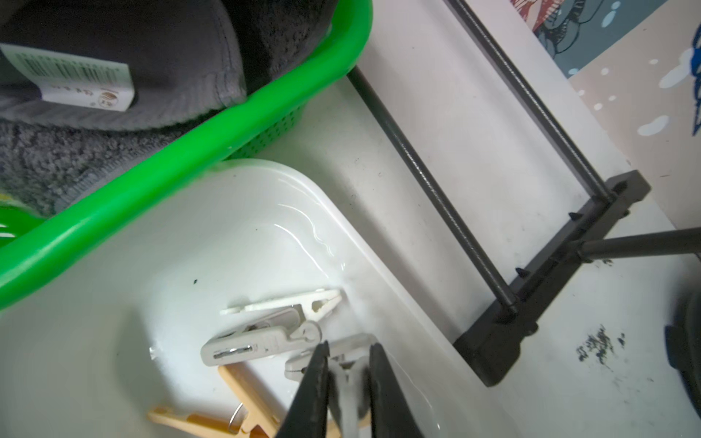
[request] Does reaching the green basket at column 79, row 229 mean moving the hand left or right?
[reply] Left
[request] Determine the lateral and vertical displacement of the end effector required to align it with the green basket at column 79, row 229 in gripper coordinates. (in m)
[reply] 0.088 m to the left / 0.049 m up
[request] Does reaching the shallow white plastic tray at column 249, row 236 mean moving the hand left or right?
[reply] Left
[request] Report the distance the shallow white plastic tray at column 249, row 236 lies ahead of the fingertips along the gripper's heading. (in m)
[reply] Roughly 0.094 m
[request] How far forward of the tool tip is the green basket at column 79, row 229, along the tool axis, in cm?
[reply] Roughly 0.6 cm
